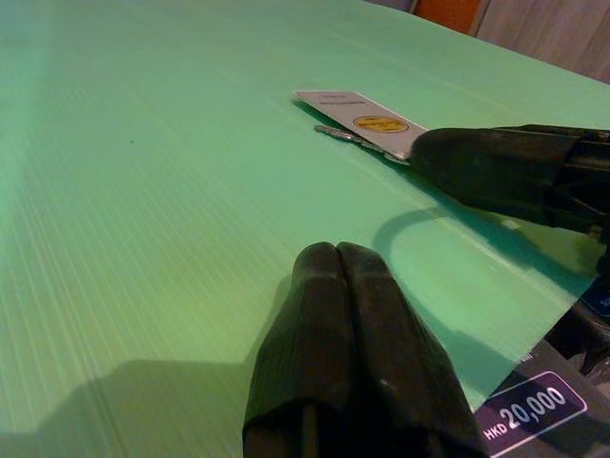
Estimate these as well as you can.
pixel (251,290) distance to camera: 11.4 cm
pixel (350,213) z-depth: 14.9 cm
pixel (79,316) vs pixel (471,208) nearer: pixel (79,316)
